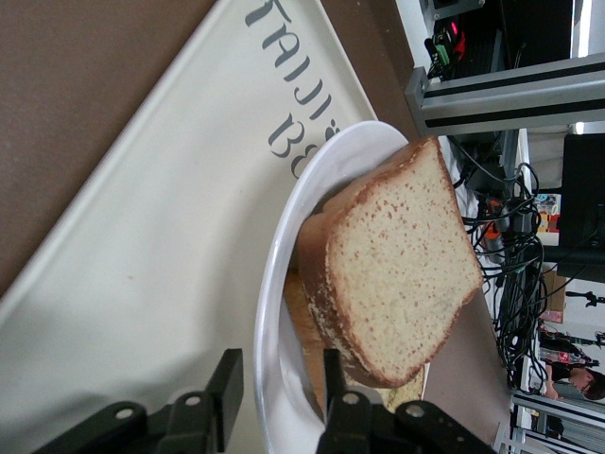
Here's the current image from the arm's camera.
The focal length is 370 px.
The gripper needs to line up with the tray seen at (143, 265); what side-to-side move does that take?
A. left: 50 mm B. right: 50 mm
A

The tray seen at (143, 265): does the gripper go up or down in its camera picture to point straight at it?
A. up B. down
A

